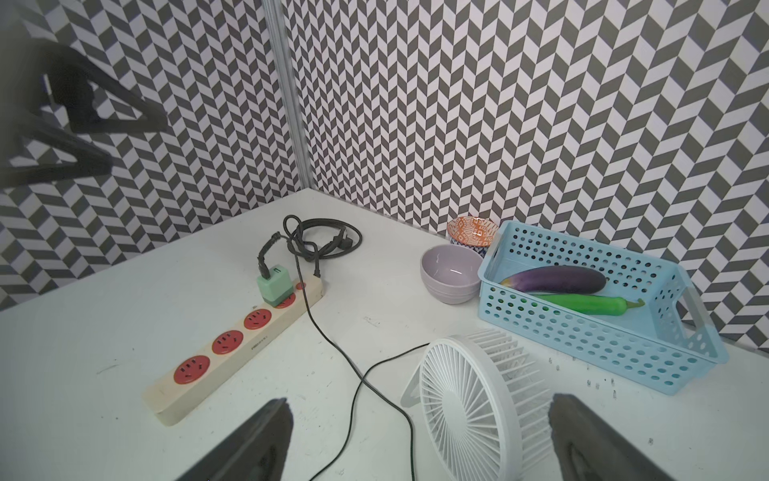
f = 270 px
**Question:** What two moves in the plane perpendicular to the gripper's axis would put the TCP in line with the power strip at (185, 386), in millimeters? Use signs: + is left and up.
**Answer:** [254, -188]

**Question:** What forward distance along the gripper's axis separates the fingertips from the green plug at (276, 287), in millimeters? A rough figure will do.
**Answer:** 279

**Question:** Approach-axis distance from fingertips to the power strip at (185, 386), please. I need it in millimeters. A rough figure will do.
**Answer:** 149

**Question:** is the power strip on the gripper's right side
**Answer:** No.

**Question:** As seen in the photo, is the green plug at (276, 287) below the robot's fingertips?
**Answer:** No.

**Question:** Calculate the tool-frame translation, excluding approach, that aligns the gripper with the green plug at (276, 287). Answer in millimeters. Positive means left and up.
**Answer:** [191, -147]

